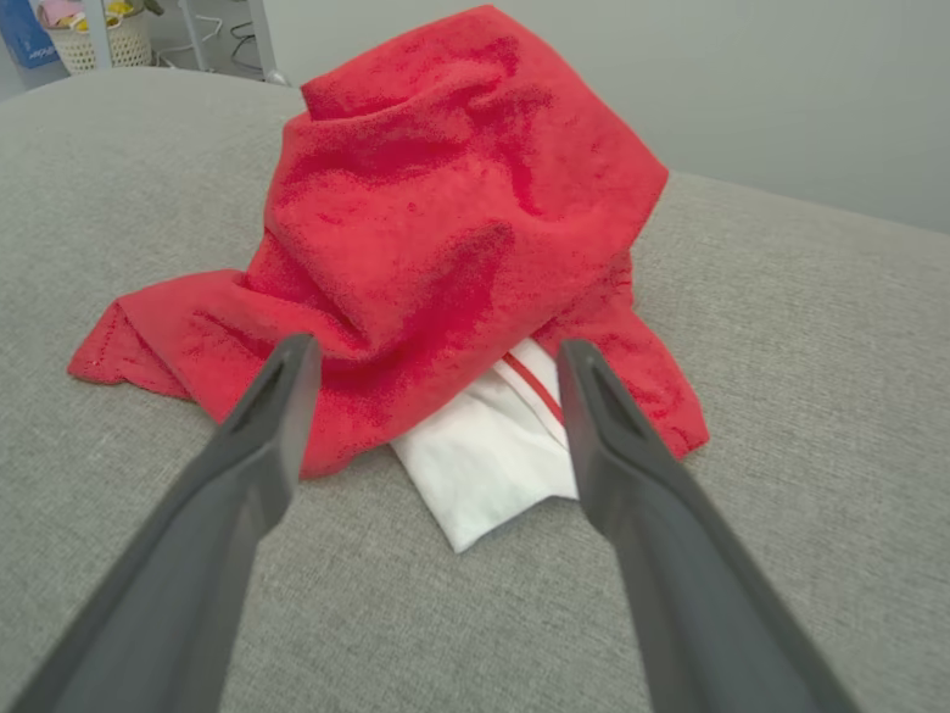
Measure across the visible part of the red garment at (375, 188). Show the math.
Actual span ≈ 14.3 cm
Opposite edges: (368, 51), (389, 438)
Span in pixels = √((389 - 368)² + (438 - 51)²) = 388 px
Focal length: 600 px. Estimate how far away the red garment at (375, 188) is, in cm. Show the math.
Depth = focal length · actual span / span in pixels = 600 · 14.3 / 388 = 22.1 cm
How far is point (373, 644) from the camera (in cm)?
17.5
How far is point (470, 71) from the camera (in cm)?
21.9
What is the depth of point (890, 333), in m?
0.255
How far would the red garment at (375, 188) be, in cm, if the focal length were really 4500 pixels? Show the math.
Depth = focal length · actual span / span in pixels = 4500 · 14.3 / 388 = 165.9 cm
